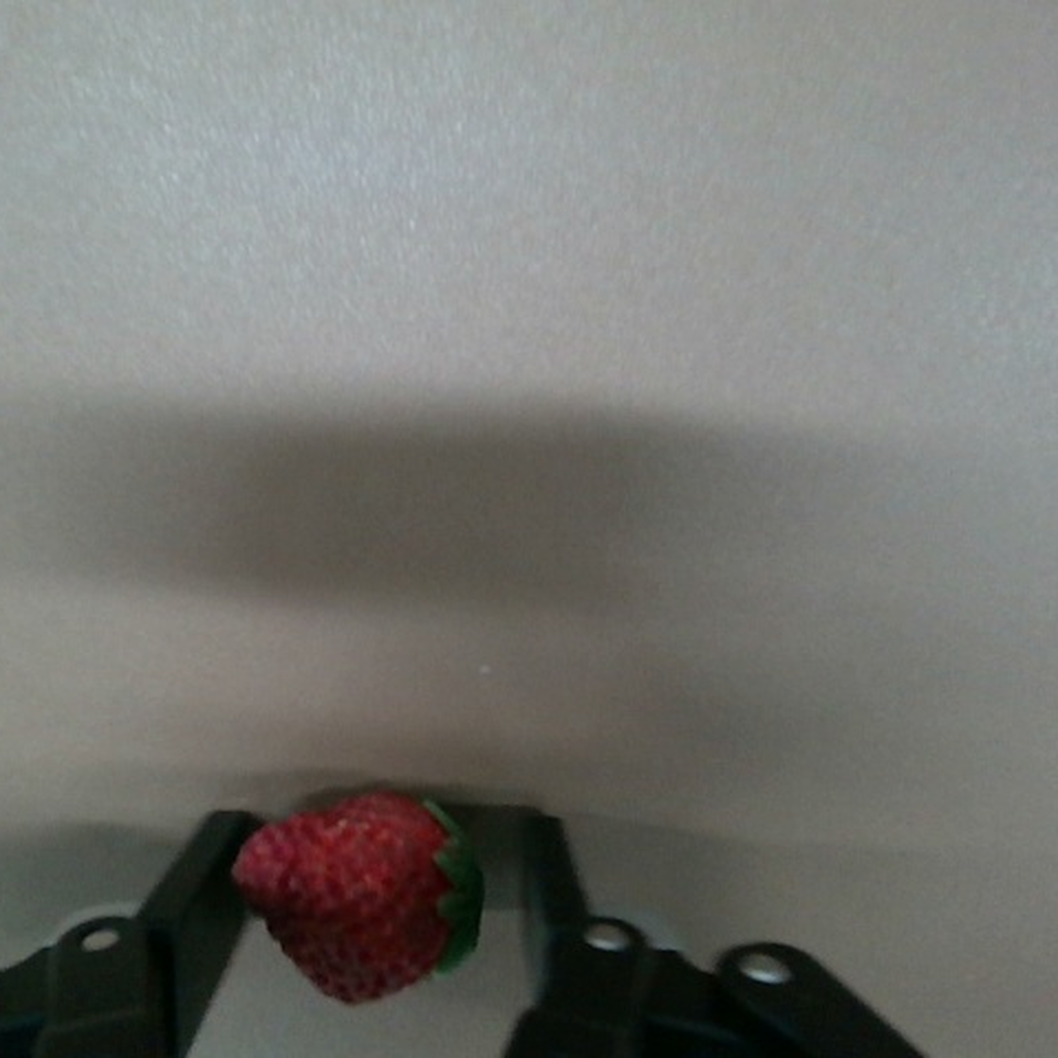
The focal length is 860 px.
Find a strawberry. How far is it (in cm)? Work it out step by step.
Position in the image: (364, 887)
Edge pixels: (272, 932), (470, 851)
Span in pixels = sqrt((470 - 272)**2 + (932 - 851)**2) = 214 px
Physical span ~ 3.2 cm
Distance = focal length * physical span / span in pixels = 860 * 3.2 / 214 = 12.9 cm
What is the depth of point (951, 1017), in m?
0.163
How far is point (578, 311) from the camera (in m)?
0.130
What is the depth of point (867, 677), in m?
0.145
